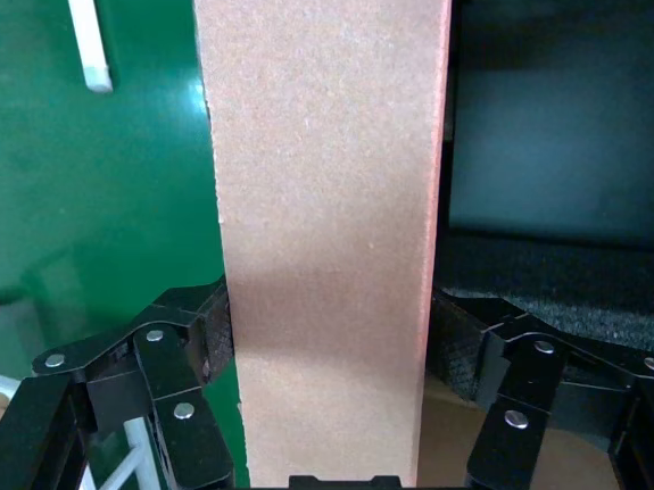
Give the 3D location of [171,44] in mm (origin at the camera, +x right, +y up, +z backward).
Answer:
(-355, 454, -1097)

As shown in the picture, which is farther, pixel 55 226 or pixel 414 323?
pixel 55 226

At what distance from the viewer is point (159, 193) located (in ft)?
4.290

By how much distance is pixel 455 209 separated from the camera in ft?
1.385

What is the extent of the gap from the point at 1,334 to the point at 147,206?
1.100 meters

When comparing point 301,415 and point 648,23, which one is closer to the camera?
point 301,415

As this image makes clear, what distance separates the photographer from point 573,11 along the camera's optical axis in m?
0.351

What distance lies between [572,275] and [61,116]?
133.8 centimetres

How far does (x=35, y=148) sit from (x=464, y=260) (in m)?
1.402

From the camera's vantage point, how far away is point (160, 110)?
118.6 centimetres

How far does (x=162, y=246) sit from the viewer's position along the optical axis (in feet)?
4.581

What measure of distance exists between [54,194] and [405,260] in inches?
61.60

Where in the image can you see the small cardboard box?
[327, 219]

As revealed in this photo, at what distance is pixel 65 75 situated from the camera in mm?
1219

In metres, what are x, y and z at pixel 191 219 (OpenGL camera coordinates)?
(-0.370, 0.068, -1.318)

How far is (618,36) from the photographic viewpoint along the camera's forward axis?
35.1cm

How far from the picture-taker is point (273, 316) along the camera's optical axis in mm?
142

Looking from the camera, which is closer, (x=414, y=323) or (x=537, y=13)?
(x=414, y=323)
